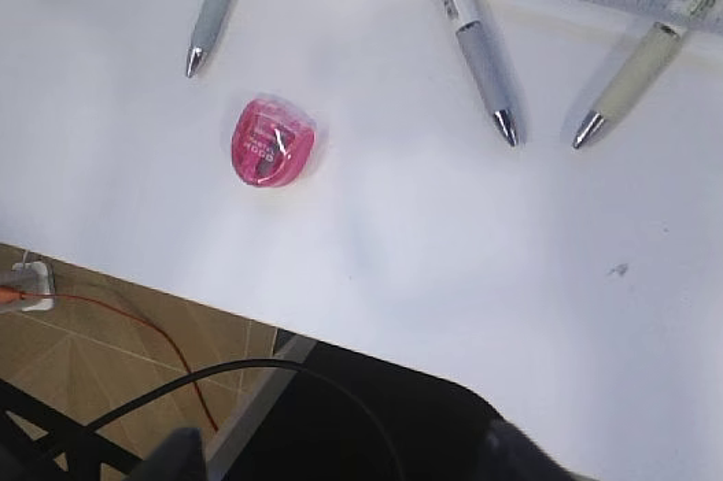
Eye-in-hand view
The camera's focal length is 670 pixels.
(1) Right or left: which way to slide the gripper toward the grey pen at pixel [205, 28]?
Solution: left
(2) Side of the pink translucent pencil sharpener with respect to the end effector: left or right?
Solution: left
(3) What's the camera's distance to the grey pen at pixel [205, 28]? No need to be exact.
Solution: 34 centimeters
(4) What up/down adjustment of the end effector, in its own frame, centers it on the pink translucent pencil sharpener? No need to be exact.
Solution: up 1 centimeter
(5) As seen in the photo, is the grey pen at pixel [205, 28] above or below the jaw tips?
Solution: above
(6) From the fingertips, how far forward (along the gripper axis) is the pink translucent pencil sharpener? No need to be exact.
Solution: 23 centimeters
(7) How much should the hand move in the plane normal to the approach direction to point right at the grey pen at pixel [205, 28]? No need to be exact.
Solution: left 6 centimeters; up 6 centimeters
